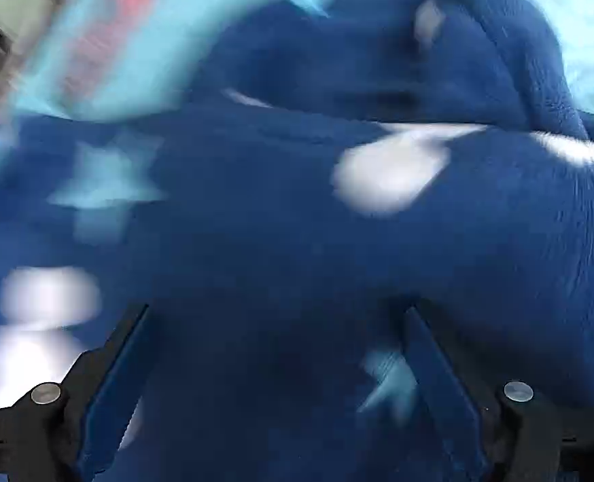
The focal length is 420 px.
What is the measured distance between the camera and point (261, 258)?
0.394 ft

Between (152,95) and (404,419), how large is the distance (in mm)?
261

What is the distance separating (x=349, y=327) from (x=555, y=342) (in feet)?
0.173

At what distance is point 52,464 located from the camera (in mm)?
54

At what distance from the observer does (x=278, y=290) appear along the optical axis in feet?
0.377

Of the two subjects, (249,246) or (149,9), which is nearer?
(249,246)

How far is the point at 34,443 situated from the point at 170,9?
0.342 m

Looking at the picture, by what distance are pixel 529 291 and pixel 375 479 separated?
58 millimetres

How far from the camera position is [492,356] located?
9.1cm

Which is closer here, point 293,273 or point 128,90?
point 293,273

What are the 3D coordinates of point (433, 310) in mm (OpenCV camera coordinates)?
(33, 17, 97)

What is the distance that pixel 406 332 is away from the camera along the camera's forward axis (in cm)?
9.9

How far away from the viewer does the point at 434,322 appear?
9.3 centimetres

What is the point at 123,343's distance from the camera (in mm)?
92

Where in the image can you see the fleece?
(415, 266)

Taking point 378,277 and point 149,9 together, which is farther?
point 149,9

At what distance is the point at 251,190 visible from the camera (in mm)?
131

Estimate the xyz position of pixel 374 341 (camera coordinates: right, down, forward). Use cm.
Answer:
(1.9, 2.5, 10.3)
